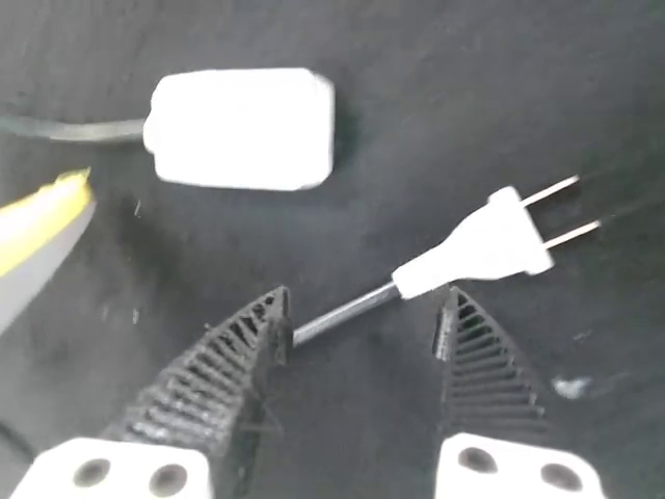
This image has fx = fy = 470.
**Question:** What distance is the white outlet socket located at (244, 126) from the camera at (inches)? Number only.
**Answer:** 5.0

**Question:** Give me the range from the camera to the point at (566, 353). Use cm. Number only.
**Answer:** 13.3

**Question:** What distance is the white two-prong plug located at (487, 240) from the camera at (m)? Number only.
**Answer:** 0.127

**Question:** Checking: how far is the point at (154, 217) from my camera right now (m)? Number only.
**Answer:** 0.163

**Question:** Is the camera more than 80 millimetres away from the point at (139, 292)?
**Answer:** yes

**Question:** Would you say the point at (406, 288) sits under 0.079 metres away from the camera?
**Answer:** no

